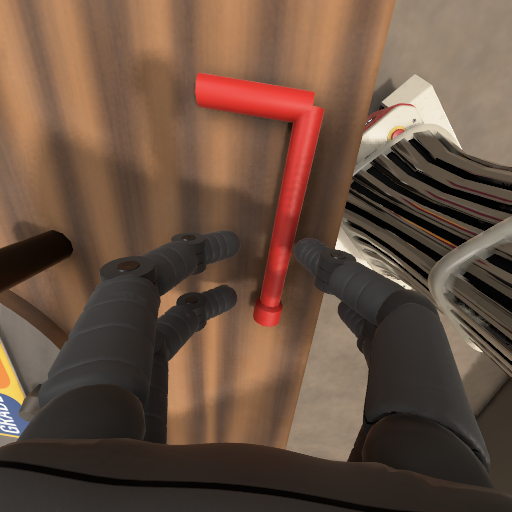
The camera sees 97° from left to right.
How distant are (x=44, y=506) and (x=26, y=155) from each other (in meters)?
0.183

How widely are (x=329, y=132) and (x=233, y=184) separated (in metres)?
0.059

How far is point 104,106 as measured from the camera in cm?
12.2

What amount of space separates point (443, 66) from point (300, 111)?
96.8 centimetres

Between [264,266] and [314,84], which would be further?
[264,266]

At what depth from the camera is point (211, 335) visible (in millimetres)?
189

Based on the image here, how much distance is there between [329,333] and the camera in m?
1.186

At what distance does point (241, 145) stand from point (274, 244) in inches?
2.32

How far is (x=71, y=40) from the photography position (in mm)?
111

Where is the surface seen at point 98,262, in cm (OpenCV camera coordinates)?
(-11.5, 0.5, 16.5)

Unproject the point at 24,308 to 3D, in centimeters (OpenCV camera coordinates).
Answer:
(-18.6, 4.2, 18.1)

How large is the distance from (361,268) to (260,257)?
75 mm

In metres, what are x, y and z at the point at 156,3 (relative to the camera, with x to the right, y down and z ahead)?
(-0.045, -0.115, 0.103)

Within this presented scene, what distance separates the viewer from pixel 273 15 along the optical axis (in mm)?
102

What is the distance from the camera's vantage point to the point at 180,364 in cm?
20.7

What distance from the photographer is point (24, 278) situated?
0.132 m

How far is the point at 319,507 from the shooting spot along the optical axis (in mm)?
25

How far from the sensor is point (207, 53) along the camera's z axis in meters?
0.110

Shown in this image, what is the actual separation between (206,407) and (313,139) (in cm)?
25.8

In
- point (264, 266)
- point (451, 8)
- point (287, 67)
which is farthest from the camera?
point (451, 8)

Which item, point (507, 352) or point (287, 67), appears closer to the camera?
point (287, 67)

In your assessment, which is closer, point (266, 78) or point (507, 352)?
point (266, 78)

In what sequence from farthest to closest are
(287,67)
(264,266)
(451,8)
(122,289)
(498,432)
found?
(498,432) > (451,8) > (264,266) > (287,67) > (122,289)
